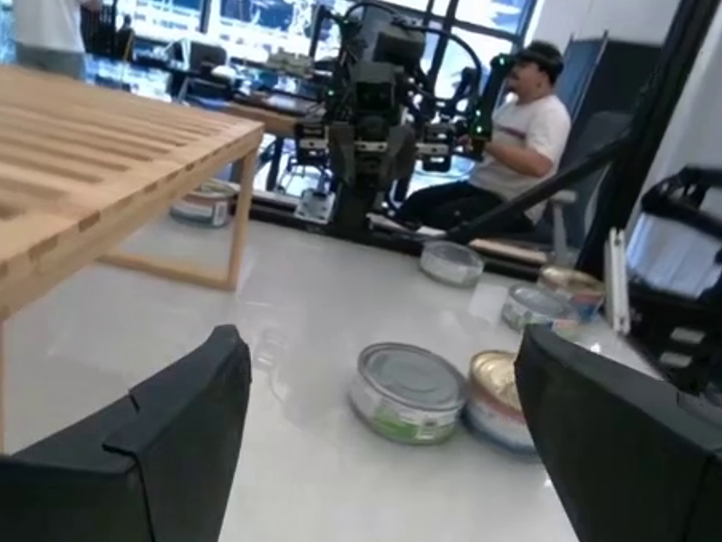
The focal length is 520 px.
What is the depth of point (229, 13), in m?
2.912
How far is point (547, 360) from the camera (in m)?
0.091
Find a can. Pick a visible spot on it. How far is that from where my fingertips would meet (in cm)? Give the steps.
Where the fingertips would meet: at (381, 354), depth ≈ 11.0 cm
Can: at (409, 389), depth ≈ 34.5 cm
Forward = object depth − fingertip depth = 34.5 − 11.0 = 23.5 cm
Right of the fingertips ≈ 4.1 cm
Down from the fingertips ≈ 6.5 cm
Total distance = √(forward² + right² + down²) = √(23.5² + 4.1² + 6.5²) = 24.7 cm
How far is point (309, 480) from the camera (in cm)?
27.3
